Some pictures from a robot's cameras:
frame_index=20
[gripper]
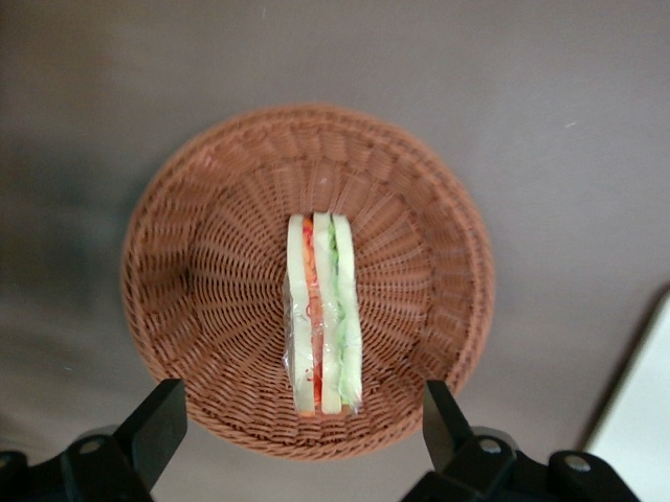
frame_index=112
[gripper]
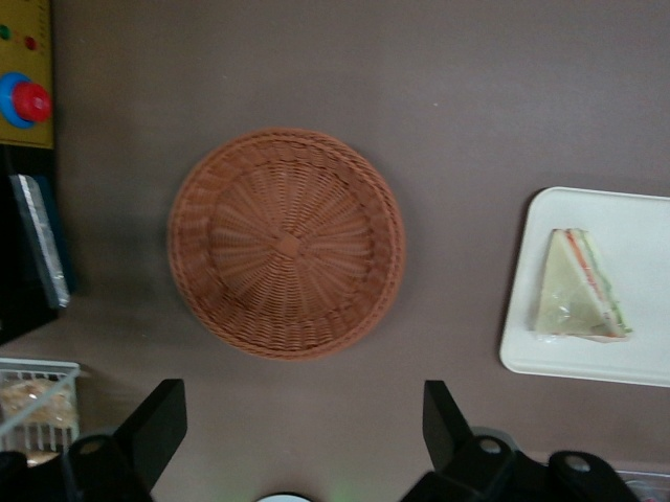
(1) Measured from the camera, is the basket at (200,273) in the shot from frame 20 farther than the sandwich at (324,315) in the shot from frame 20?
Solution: yep
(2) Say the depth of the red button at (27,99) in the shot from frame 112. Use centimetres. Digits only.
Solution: 44.8
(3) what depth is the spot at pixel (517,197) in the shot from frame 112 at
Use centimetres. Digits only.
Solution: 52.9
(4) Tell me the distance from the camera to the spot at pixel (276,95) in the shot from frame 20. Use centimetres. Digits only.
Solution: 33.5
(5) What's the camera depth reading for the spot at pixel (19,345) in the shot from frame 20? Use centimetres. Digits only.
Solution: 39.6
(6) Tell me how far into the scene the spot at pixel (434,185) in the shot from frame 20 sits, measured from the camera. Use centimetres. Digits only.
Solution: 29.4
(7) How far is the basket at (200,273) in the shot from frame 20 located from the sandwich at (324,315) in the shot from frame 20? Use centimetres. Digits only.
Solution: 14.3
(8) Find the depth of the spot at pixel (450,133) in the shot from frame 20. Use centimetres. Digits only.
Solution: 33.8
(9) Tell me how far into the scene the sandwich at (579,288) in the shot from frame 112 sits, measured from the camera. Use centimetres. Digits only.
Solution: 55.2
